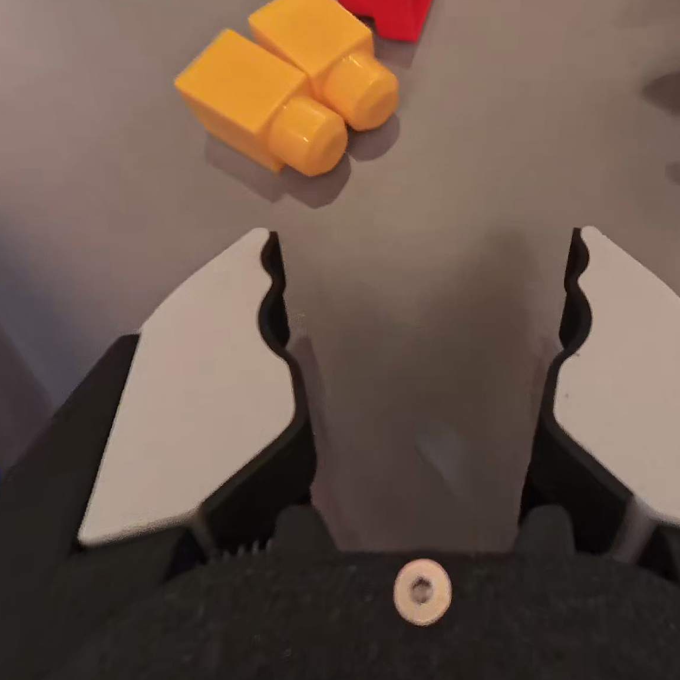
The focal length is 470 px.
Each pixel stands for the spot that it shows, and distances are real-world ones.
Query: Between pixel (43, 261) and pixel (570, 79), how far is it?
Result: 0.235 m
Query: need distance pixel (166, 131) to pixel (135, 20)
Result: 0.063 m
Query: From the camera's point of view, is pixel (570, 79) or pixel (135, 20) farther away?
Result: pixel (135, 20)
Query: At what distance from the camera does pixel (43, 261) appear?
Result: 0.208 m
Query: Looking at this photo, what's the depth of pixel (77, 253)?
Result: 0.207 m
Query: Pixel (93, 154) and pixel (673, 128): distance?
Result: 0.253 m
